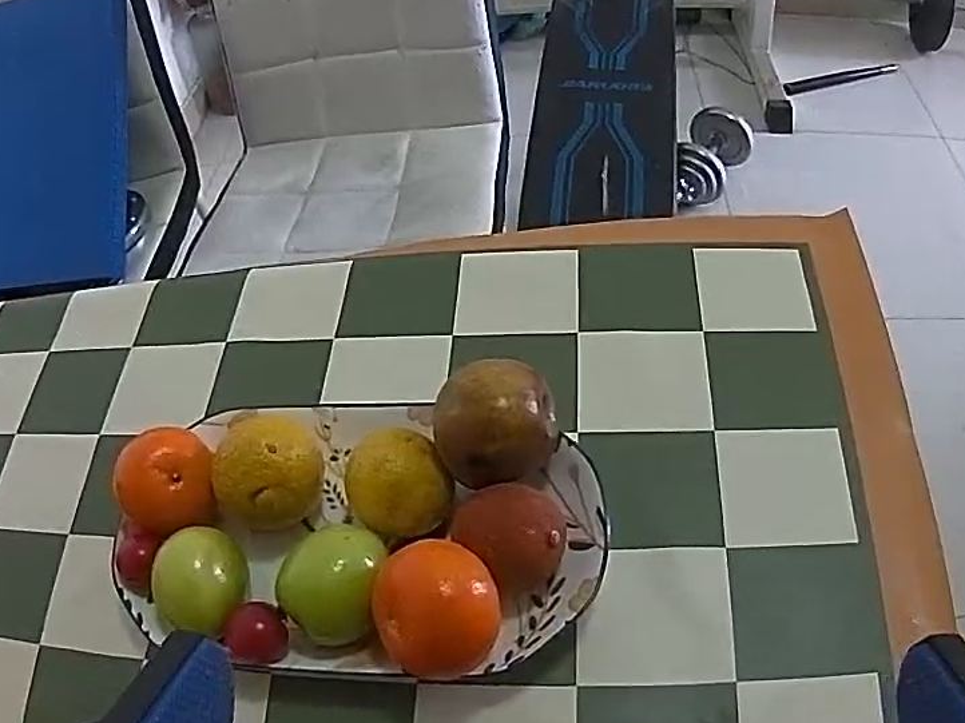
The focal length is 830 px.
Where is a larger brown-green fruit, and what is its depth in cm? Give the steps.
Position in the image: (497, 429)
Endpoints: (479, 360), (507, 480)
Span in the image = sqrt((507 - 479)**2 + (480 - 360)**2) = 123 px
Physical span ~ 6.1 cm
Distance from the camera = focal length * physical span / span in the image = 830 * 6.1 / 123 = 41.2 cm
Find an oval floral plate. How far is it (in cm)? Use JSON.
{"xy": [527, 616], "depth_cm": 40.5}
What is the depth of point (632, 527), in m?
0.445
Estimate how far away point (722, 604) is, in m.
0.416
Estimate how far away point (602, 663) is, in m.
0.401
